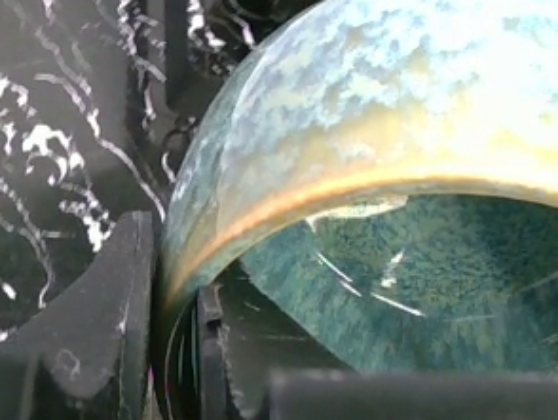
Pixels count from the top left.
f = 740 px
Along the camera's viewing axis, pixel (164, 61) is 0.585 meters out.
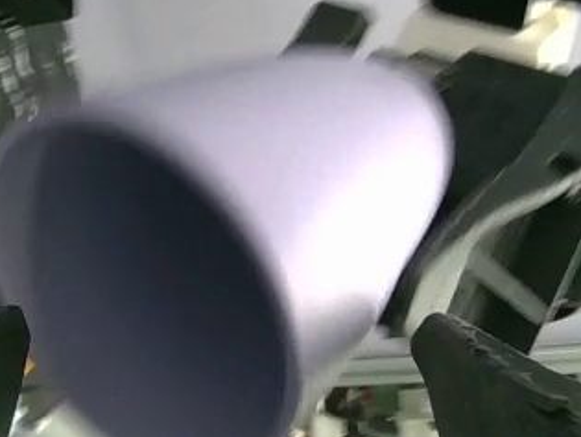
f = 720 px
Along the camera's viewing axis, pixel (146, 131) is 0.114 meters out.
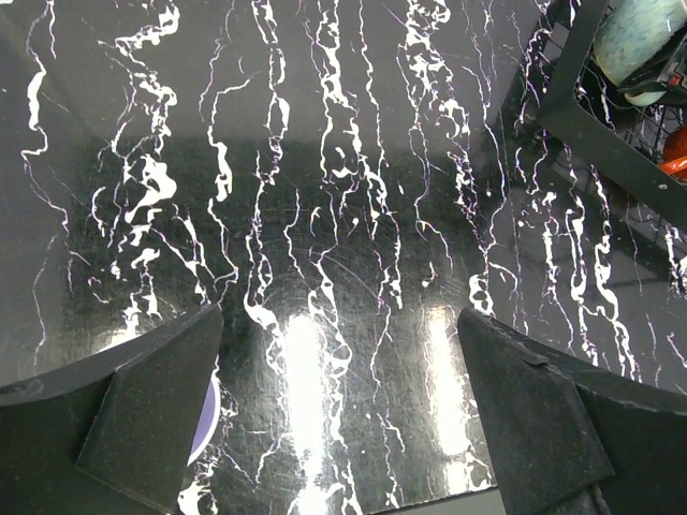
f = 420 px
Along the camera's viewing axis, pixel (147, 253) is 0.333 meters out.
